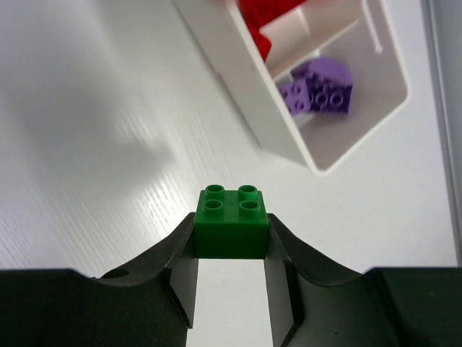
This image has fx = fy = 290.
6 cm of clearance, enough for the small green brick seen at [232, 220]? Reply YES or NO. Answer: YES
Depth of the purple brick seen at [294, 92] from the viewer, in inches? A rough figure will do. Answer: 11 in
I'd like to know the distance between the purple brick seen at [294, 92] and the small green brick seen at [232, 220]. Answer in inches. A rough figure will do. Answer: 8 in
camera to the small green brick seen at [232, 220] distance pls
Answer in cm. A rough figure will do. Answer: 12 cm
